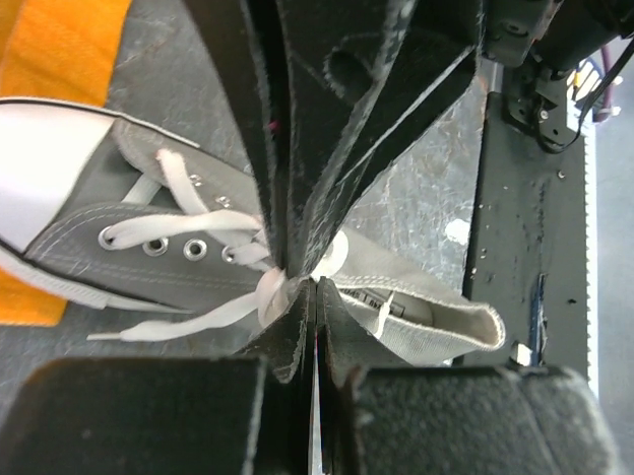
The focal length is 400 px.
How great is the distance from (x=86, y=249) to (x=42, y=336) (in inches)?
2.26

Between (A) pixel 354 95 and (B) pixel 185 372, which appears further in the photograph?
(A) pixel 354 95

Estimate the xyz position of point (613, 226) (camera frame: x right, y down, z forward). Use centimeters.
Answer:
(27.0, -1.0, 35.6)

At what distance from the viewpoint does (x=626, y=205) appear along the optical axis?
1.224 feet

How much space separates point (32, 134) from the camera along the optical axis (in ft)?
0.53

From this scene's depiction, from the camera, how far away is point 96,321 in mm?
188

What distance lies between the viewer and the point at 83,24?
0.20 meters

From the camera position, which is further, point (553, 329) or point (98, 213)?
point (553, 329)

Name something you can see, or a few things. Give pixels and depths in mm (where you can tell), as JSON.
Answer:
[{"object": "bunched white lace", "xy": [270, 290]}, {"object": "shoe", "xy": [123, 212], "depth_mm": 159}]

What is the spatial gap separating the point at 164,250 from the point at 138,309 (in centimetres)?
3.8

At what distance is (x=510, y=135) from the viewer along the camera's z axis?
0.34 metres

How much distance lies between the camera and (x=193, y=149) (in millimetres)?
199

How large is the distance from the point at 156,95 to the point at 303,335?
0.635 ft

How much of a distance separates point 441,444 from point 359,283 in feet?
0.51

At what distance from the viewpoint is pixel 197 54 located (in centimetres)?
24.7

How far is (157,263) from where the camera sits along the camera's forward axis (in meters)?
0.16

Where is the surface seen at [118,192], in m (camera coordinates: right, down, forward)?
(-0.083, -0.019, 0.167)
